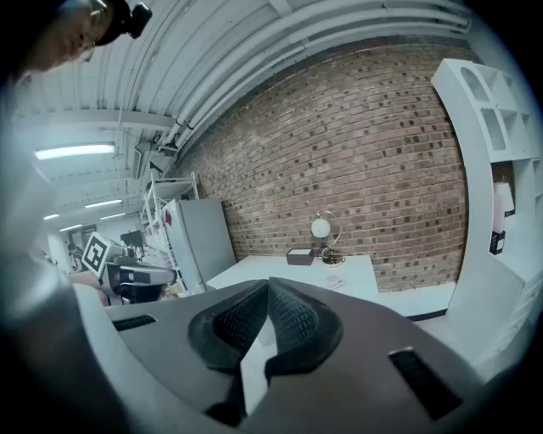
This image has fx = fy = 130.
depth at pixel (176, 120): 114.2 cm
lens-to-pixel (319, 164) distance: 90.0 cm
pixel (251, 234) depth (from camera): 138.9 cm
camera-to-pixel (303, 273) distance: 84.6 cm
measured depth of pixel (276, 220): 119.4 cm
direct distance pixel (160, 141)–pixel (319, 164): 234.1 cm
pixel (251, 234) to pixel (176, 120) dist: 168.5 cm
